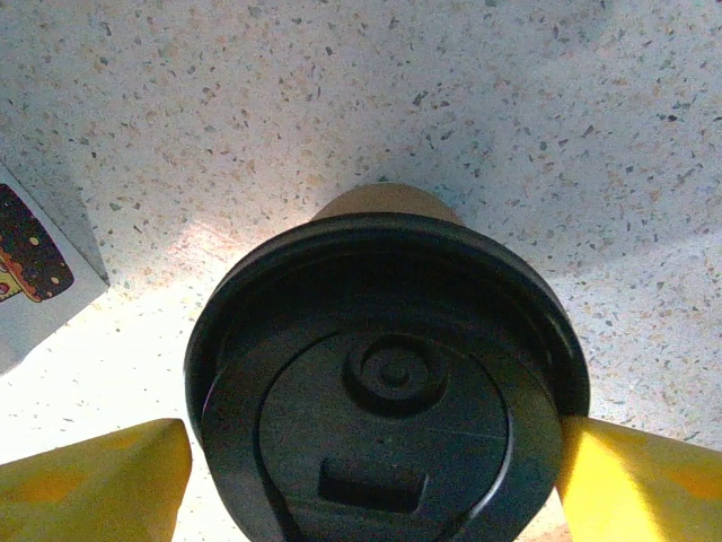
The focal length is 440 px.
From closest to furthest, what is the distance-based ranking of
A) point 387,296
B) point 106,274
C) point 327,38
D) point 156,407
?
point 387,296 < point 327,38 < point 106,274 < point 156,407

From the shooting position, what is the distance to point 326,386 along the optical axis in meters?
0.080

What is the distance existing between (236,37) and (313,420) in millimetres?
132

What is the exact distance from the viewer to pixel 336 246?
8.1 centimetres

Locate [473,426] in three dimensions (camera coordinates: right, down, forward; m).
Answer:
(0.020, 0.028, 0.082)

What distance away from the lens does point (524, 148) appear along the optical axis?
15.9cm

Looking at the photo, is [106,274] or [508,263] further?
[106,274]

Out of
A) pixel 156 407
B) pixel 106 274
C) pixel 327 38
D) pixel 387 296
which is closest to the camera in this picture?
pixel 387 296

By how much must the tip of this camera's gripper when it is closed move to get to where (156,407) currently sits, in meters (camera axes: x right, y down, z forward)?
(-0.107, 0.032, 0.130)

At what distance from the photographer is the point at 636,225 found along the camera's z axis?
16.7 centimetres

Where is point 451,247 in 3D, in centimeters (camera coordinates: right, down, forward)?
(1.6, -0.5, 7.9)

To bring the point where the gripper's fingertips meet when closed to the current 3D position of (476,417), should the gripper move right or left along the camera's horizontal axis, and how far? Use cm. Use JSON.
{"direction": "right", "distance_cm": 1.9}

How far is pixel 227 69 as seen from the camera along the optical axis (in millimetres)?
155

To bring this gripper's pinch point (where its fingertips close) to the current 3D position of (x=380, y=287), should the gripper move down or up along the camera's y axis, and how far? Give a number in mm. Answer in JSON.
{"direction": "up", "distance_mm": 33}

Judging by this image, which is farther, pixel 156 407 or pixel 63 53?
pixel 156 407

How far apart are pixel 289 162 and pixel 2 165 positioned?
0.117 metres

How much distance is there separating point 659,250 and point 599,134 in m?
0.054

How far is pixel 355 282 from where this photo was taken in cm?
7.8

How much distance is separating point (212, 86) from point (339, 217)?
0.105 metres

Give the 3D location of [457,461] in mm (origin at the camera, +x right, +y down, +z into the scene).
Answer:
(18, 36, 85)

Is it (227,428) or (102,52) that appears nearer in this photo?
(227,428)

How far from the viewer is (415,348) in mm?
77

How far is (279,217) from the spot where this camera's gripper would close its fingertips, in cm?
10.7

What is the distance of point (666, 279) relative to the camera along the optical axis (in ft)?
0.577

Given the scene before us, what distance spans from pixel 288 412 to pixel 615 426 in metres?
0.062

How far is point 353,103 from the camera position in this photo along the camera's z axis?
0.157 meters
